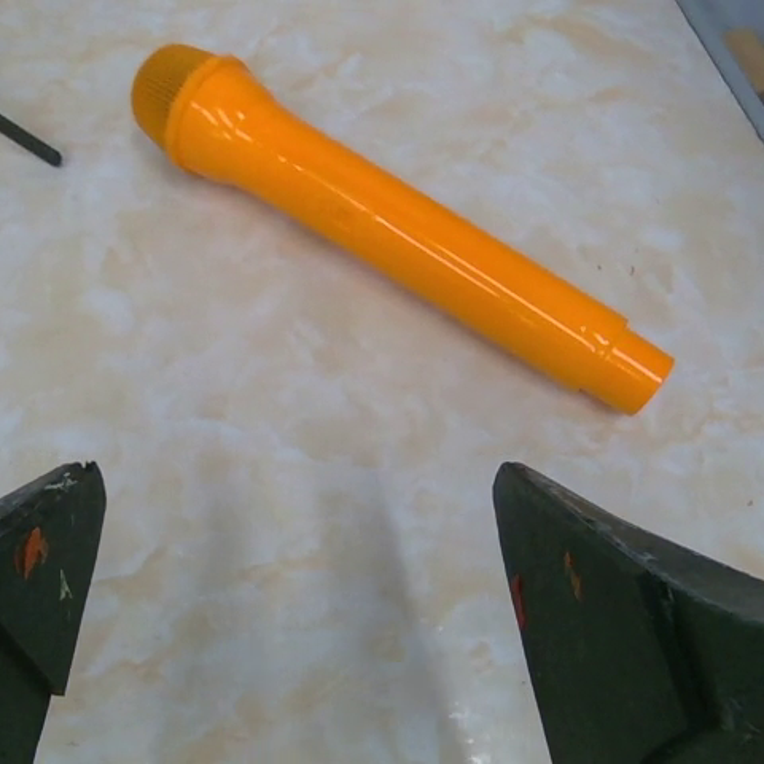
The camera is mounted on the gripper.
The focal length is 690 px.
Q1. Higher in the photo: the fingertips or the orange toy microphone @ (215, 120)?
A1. In the photo, the orange toy microphone @ (215, 120) appears higher than the fingertips.

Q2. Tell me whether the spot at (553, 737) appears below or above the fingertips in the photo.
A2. In the photo, the spot at (553, 737) is below the fingertips.

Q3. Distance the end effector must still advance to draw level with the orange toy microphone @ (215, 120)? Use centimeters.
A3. The orange toy microphone @ (215, 120) is 16.8 centimeters ahead.

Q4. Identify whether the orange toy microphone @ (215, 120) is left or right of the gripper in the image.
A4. The orange toy microphone @ (215, 120)? left.

